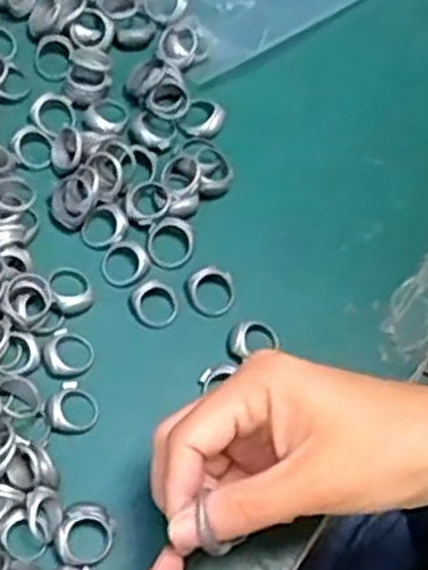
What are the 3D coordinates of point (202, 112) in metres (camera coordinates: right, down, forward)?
(-0.008, -0.087, 0.450)

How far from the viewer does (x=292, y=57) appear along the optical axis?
1.525 ft

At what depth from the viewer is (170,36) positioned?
0.465m

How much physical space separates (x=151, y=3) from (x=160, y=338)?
7.64 inches

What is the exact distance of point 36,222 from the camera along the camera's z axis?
1.347ft

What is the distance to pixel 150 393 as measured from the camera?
0.385 meters

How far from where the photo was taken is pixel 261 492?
0.922ft

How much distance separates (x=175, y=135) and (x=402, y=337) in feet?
0.501

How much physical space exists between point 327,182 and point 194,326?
0.105 metres

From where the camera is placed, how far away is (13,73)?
45.3 centimetres

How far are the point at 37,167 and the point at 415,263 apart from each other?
19.4 centimetres

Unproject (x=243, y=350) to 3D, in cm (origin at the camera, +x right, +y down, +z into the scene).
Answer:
(1.3, 3.1, 39.3)

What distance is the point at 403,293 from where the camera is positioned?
42.3 centimetres

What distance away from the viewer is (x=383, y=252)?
0.432 m

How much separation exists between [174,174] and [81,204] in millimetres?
52

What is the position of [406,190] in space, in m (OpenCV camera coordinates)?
(0.095, -0.045, 0.450)

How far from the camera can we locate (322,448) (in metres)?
0.283
